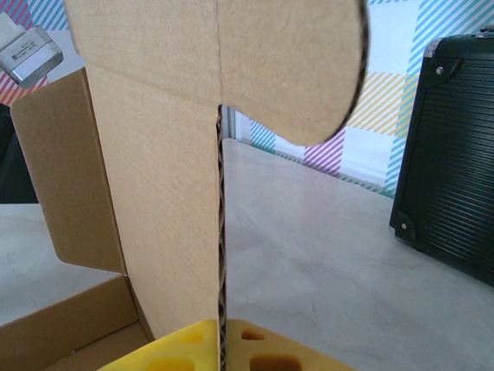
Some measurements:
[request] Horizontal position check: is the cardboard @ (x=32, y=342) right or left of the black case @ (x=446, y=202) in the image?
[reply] left
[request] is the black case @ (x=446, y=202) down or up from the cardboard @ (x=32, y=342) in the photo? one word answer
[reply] up
